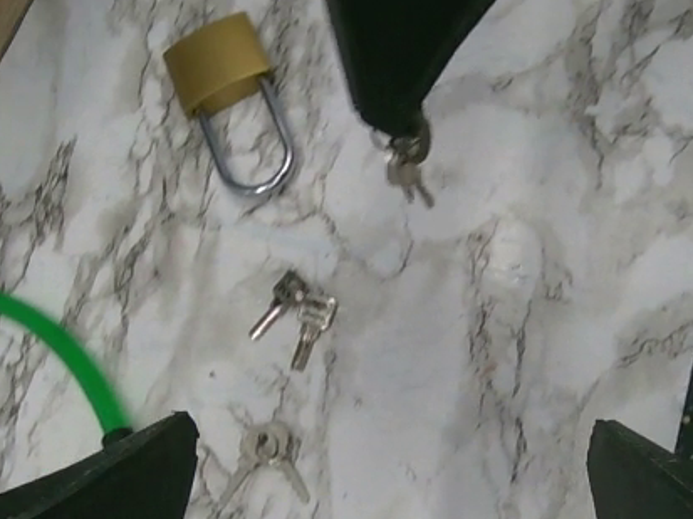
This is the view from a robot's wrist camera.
Query: What sign is the brass padlock's horizontal offset from centre if leftward counts as positive, positive or negative? Answer in JSON.
Result: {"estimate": "positive"}
Query: Reading the photo as a north-up map, which of the small metal key near (289, 289) or the brass padlock would you reach first when walking in from its northern edge? Answer in JSON.
Result: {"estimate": "the brass padlock"}
Query: I want a half-size crop that excludes the brass padlock. Which half do I discard, right or left? Answer in JSON.
Result: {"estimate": "left"}
Query: Sweeping right in the camera image, does the gripper travel toward or away from the small metal key near (289, 289)? Answer in JSON.
Result: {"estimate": "away from"}
Query: A scanner reads this picture one horizontal line at a time, beginning with the top line. Which of the brass padlock or the small metal key near (289, 289) does it reach first? Answer in JSON.
Result: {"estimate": "the brass padlock"}
